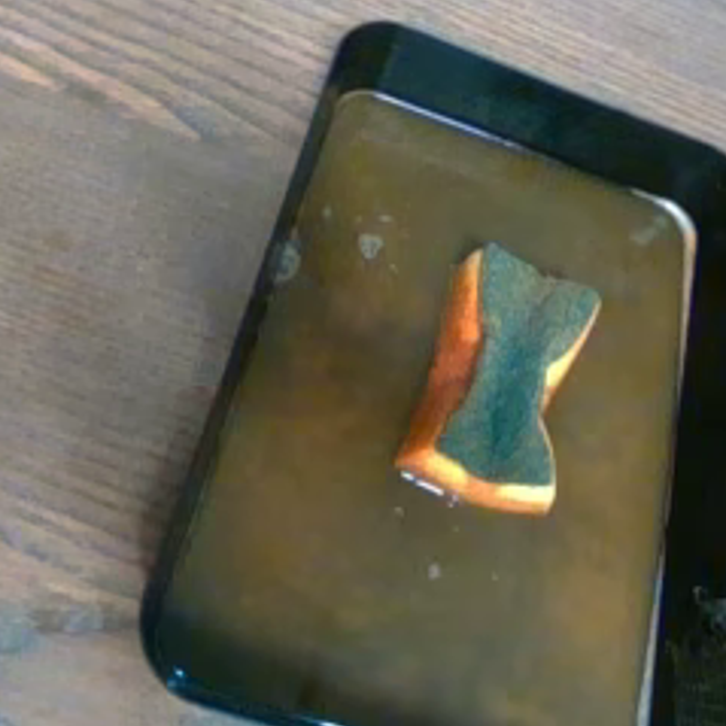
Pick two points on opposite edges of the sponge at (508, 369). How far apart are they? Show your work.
True size ≈ 9.2 cm
Edge pixels: (468, 501), (539, 272)
Apparent size = √((539 - 468)² + (501 - 272)²) = 240 px
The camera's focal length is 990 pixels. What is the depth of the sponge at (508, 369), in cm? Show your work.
Distance from the camera = focal length × true size / apparent size = 990 × 9.2 / 240 = 38.0 cm
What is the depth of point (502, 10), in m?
0.480
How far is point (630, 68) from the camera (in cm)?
48.3
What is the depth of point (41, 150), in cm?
38.8
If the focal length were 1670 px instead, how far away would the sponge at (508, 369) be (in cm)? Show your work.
Distance from the camera = focal length × true size / apparent size = 1670 × 9.2 / 240 = 64.0 cm
